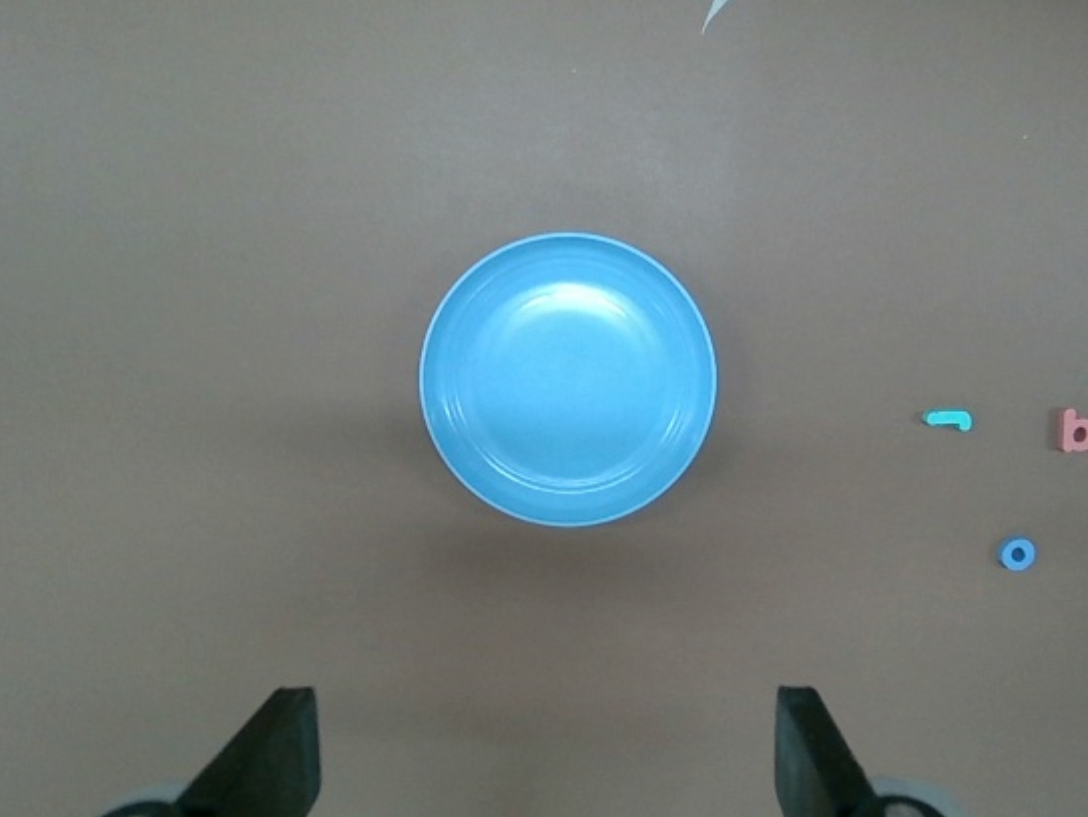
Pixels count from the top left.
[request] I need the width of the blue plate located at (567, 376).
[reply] Roughly 0.197 metres
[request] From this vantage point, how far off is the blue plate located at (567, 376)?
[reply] Roughly 0.536 metres
